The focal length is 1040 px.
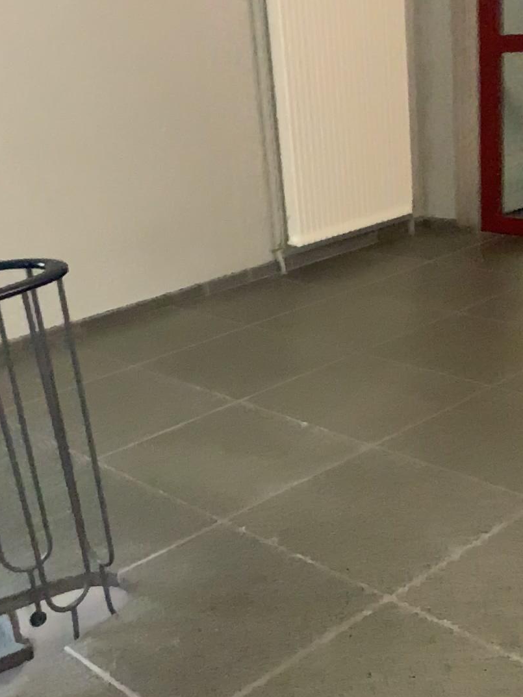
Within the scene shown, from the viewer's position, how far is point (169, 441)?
12.2 ft

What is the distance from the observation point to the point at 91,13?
4.92 meters

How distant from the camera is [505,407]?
12.2ft

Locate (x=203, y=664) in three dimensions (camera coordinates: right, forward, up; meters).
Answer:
(-0.14, 2.44, -0.76)

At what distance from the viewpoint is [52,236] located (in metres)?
4.97

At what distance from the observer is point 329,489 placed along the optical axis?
3236 millimetres

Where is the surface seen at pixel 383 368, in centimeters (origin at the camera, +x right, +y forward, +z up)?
(50, 423, -8)

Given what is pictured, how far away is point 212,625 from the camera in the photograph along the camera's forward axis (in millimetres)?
2599

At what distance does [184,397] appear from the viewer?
13.6ft

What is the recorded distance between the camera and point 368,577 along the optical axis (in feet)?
8.95

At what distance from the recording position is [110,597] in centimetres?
278
